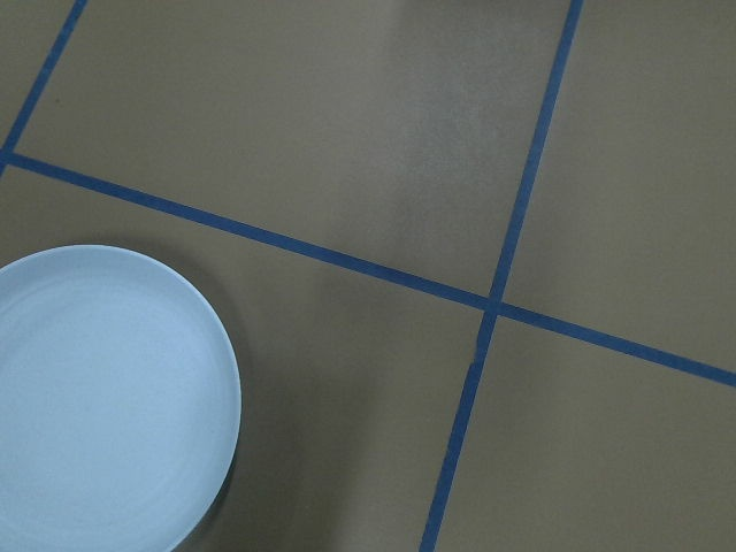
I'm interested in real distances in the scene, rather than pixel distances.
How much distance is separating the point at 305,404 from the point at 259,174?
0.182 meters

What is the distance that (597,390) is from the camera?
1.277 feet

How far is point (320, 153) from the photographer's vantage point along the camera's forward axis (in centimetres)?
42.5

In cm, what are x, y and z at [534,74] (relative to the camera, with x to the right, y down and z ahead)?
(13.7, -16.6, 44.2)

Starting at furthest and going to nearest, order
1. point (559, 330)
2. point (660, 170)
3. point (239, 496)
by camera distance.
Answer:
1. point (660, 170)
2. point (559, 330)
3. point (239, 496)

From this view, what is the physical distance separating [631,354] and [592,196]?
12.6cm

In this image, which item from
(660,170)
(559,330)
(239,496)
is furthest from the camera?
(660,170)

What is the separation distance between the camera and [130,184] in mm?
418

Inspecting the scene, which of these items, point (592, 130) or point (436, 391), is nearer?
point (436, 391)

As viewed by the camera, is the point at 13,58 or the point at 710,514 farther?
the point at 13,58

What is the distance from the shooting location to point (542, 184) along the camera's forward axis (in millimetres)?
422

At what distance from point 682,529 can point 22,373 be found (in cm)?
48.1

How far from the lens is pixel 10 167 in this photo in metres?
0.420

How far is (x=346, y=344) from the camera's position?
1.292 ft

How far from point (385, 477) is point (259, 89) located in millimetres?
319

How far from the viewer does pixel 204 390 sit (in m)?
0.382

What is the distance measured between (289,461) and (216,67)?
0.319 meters

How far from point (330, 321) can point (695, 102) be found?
350 mm

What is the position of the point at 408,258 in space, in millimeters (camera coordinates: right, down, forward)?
(30, -12, 408)

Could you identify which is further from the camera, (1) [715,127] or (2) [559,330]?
(1) [715,127]

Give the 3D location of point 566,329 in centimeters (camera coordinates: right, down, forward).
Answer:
(14.7, 4.1, 39.8)

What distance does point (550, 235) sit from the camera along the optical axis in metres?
0.413

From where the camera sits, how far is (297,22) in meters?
0.450
